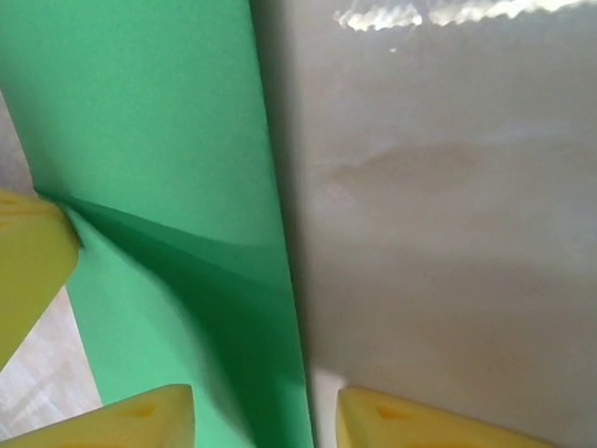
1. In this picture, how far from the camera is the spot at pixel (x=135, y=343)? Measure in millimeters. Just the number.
132
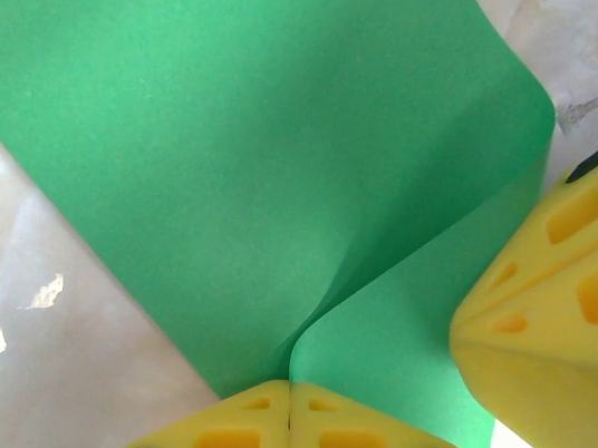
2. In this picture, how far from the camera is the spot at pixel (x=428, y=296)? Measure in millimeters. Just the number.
103
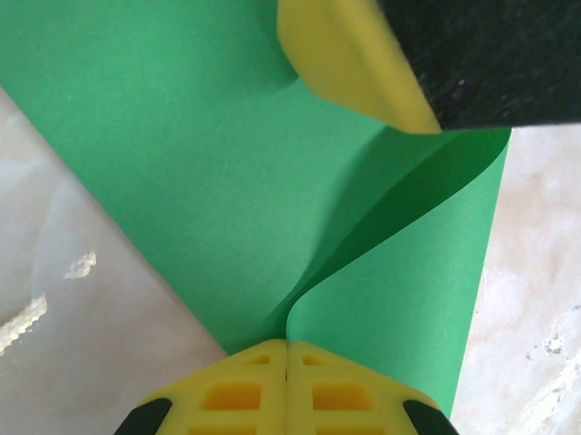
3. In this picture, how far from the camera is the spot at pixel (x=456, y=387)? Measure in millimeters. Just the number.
116
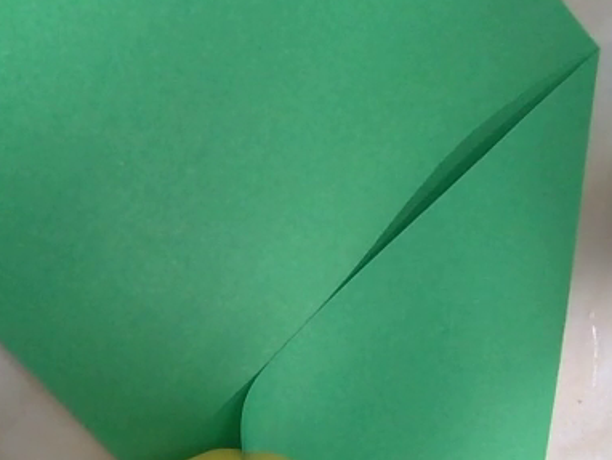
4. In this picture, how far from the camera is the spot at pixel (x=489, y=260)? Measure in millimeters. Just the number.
107
